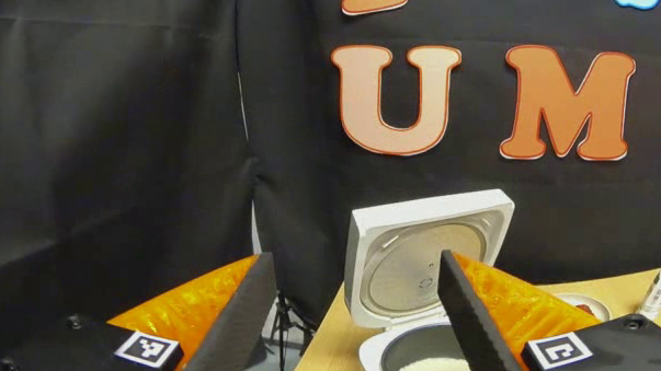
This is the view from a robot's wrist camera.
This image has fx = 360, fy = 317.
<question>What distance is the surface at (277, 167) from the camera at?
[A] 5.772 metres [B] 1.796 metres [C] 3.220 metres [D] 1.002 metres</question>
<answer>[D] 1.002 metres</answer>
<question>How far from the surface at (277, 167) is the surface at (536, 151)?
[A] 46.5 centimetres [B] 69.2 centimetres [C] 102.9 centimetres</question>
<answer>[B] 69.2 centimetres</answer>
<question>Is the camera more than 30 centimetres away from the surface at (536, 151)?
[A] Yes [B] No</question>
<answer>[A] Yes</answer>
